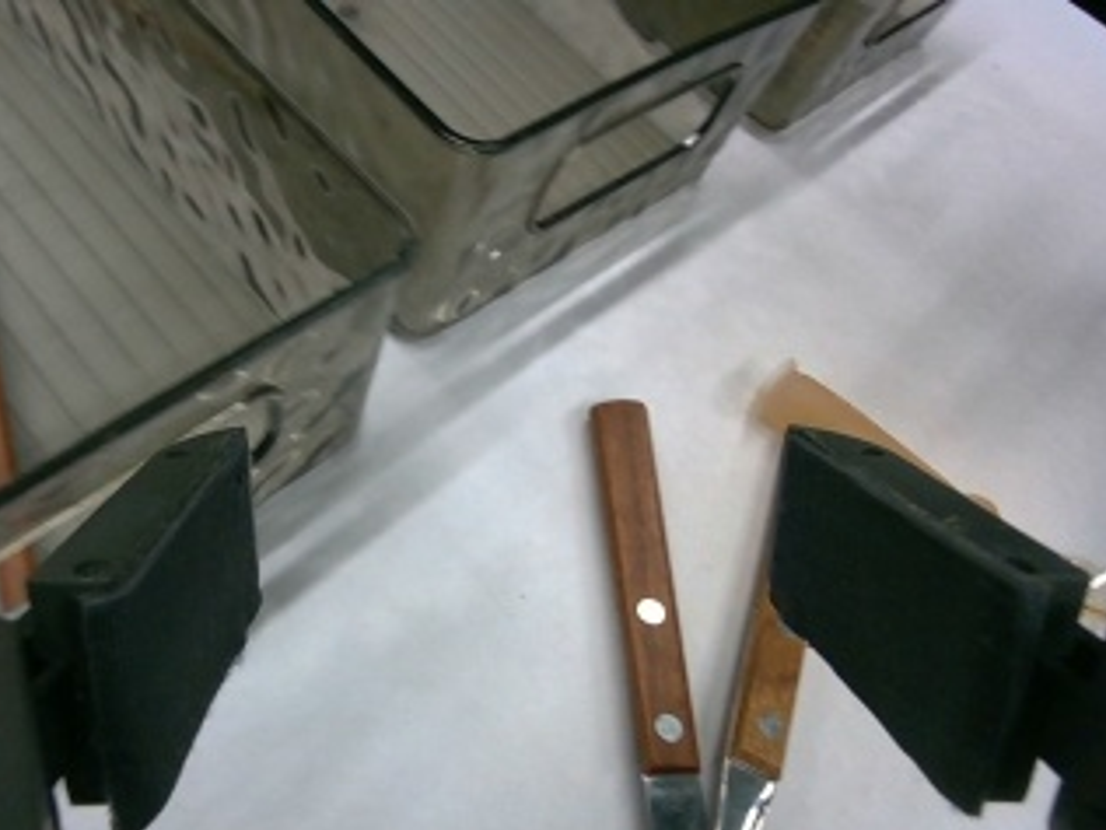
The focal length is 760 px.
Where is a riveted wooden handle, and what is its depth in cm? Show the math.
Location: (771, 649)
Edges: (739, 675), (797, 686)
Span in the image = √((797 − 739)² + (686 − 675)²) = 59 px
Physical span ≈ 1.4 cm
Distance = focal length × physical span / span in the image = 760 × 1.4 / 59 = 18.0 cm
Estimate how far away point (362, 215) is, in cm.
15.1
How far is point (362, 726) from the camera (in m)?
0.173
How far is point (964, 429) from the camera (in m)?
0.257
